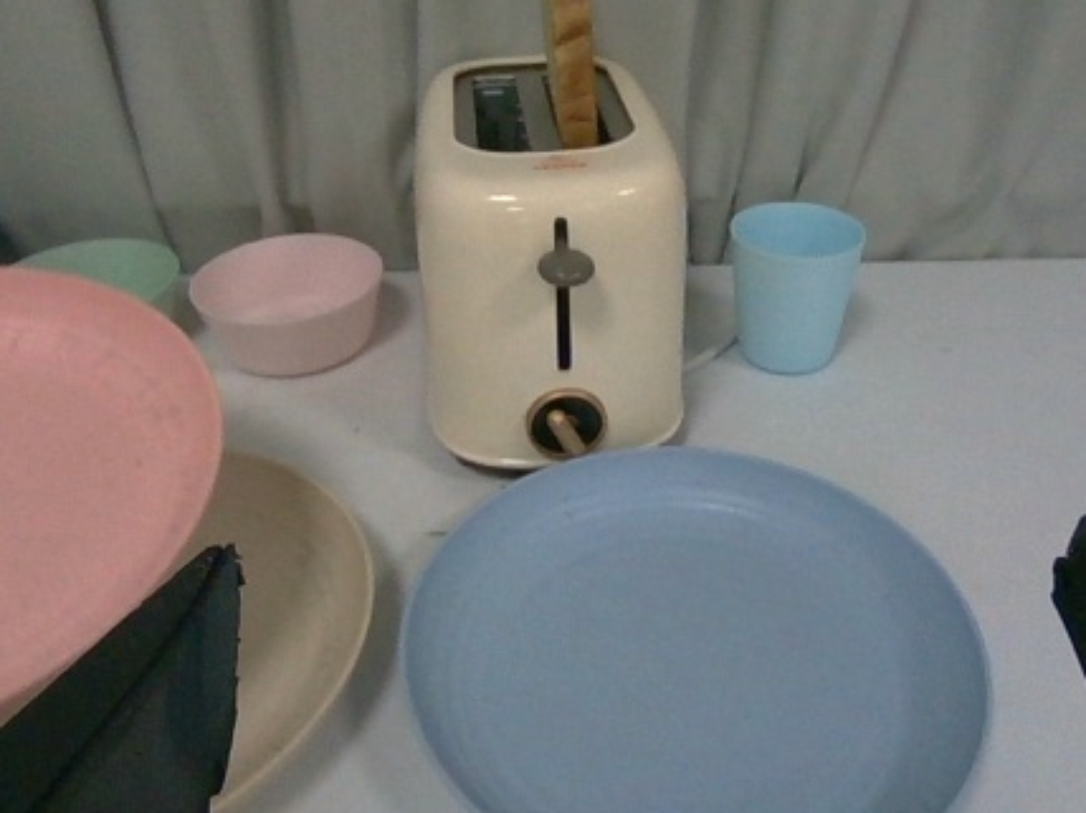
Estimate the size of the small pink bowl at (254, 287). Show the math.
True size: about 11.2 cm
Edge pixels: (193, 305), (375, 305)
Apparent size = 375 - 193 = 182 px
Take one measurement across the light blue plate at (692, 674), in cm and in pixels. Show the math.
True size: about 21.8 cm
Edge pixels: (418, 586), (970, 770)
Apparent size = sqrt((970 - 418)^2 + (770 - 586)^2) = 582 px
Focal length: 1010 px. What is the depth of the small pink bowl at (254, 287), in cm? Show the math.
Distance from the camera = focal length * true size / apparent size = 1010 * 11.2 / 182 = 62.2 cm
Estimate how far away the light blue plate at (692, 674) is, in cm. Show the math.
Distance from the camera = focal length * true size / apparent size = 1010 * 21.8 / 582 = 37.8 cm
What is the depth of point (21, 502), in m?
0.411
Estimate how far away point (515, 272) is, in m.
0.462
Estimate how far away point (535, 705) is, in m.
0.396
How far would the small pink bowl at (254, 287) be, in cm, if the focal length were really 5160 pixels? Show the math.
Distance from the camera = focal length * true size / apparent size = 5160 * 11.2 / 182 = 317.5 cm
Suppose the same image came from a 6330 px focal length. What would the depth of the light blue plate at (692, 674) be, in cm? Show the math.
Distance from the camera = focal length * true size / apparent size = 6330 * 21.8 / 582 = 237.1 cm
